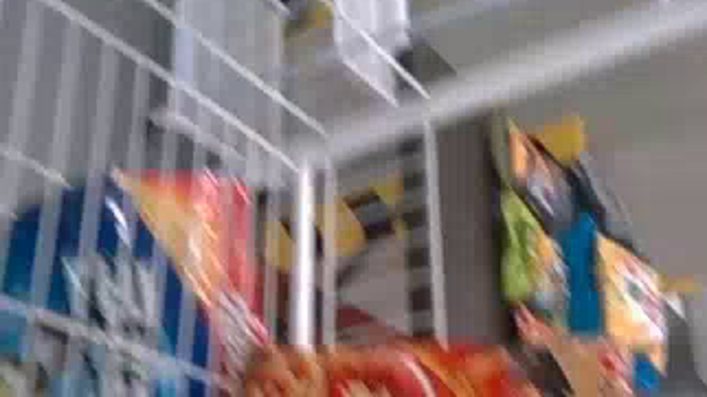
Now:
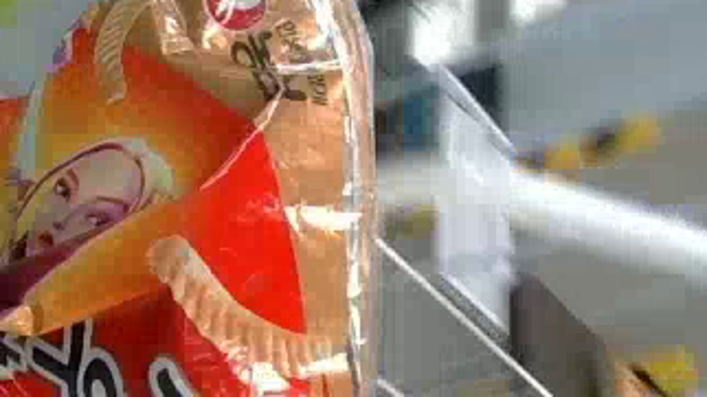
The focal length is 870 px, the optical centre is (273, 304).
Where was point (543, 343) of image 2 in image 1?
hidden
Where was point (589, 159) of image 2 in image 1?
out of view
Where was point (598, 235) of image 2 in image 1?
out of view
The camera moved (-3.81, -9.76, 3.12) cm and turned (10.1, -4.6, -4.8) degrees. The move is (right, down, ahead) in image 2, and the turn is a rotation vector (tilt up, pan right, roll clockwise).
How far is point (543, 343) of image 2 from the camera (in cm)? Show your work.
Same point in image 1: hidden, so can't triangulate
Estimated depth: about 122.6 cm
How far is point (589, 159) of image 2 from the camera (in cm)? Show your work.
Same point in image 1: out of view, so can't triangulate
Estimated depth: about 199.4 cm
